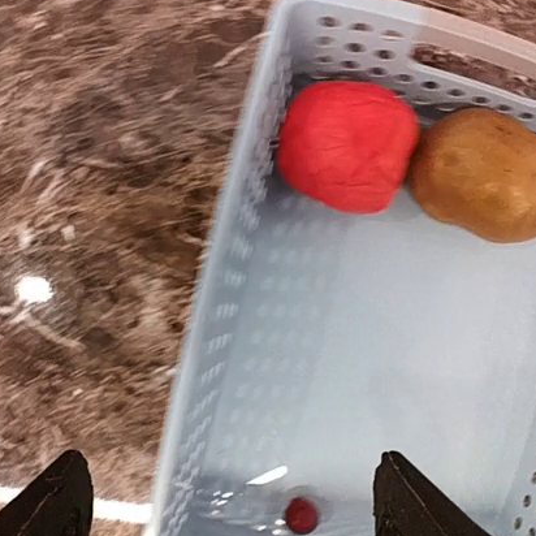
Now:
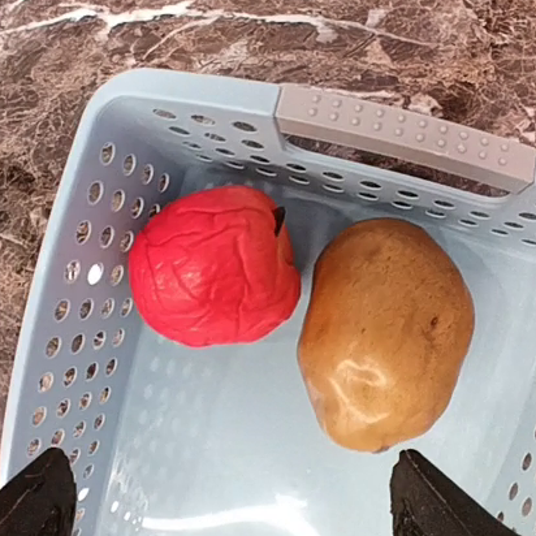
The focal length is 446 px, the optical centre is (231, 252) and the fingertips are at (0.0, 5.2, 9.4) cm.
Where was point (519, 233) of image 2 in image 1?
out of view
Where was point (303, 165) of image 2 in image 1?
[413, 75]
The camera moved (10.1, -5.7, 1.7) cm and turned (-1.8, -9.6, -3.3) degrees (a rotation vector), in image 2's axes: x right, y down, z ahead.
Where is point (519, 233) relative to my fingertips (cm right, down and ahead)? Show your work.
Match in image 1: out of view, so can't triangulate
Depth ≈ 15.2 cm
Right of the camera ≈ 11.5 cm
Down from the camera ≈ -0.7 cm
From the fingertips = (right, down, depth) − fingertips = (11.5, -0.7, 15.2) − (0.0, 5.2, 9.4) = (11.5, -5.9, 5.8) cm
Between the fingers? no
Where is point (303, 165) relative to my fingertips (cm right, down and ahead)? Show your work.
Match in image 1: (413, 75)
Lens distortion: too large to triangulate
Depth ≈ 16.4 cm
Right of the camera = (x − centre x) × depth ÷ focal length = (303 − 231) × 16.4 ÷ 446 = 2.6 cm
Down from the camera = (y − centre y) × depth ÷ focal length = (165 − 252) × 16.4 ÷ 446 = -3.2 cm
From the fingertips = (right, down, depth) − fingertips = (2.6, -3.2, 16.4) − (0.0, 5.2, 9.4) = (2.6, -8.4, 7.0) cm
Between the fingers? no
